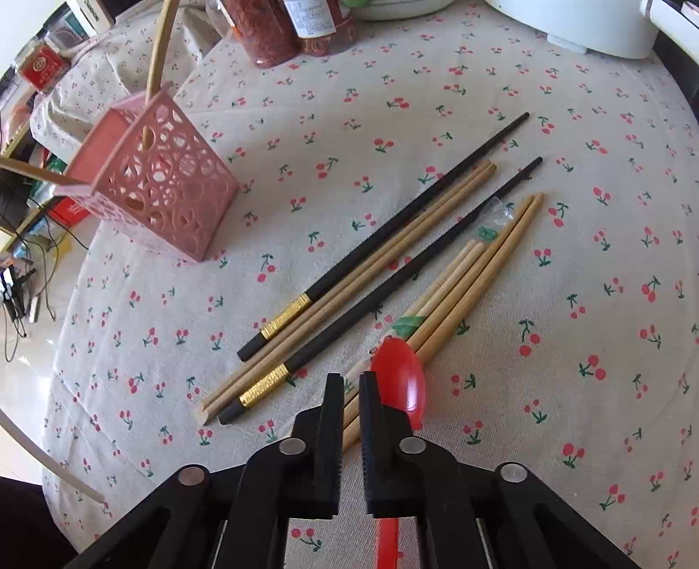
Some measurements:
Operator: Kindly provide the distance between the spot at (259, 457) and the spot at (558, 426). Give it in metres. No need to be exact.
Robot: roughly 0.14 m
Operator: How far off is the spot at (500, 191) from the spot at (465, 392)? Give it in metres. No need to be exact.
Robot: Close to 0.12 m.
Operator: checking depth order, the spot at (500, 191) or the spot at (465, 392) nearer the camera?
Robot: The spot at (465, 392) is closer to the camera.
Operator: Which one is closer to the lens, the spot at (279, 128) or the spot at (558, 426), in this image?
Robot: Going with the spot at (558, 426).
